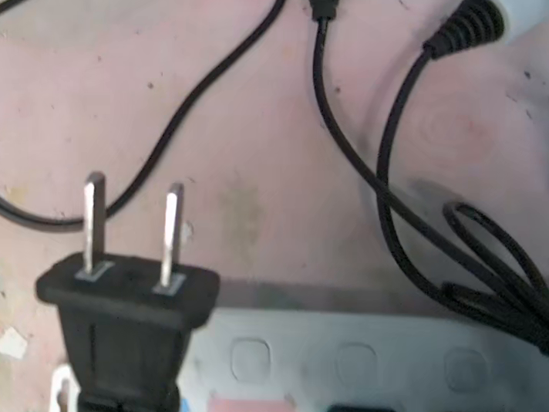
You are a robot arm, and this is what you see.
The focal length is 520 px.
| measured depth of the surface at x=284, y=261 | 263 millimetres |
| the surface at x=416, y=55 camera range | 302 millimetres |
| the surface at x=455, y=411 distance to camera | 237 millimetres |
